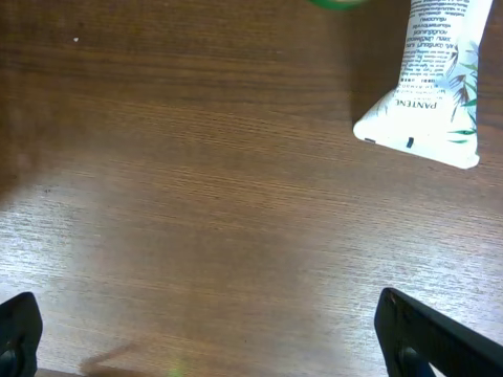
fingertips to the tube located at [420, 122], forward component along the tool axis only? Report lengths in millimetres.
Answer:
131 millimetres
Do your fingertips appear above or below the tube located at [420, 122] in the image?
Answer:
below
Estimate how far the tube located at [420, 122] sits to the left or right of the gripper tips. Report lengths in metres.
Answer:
0.128 metres right
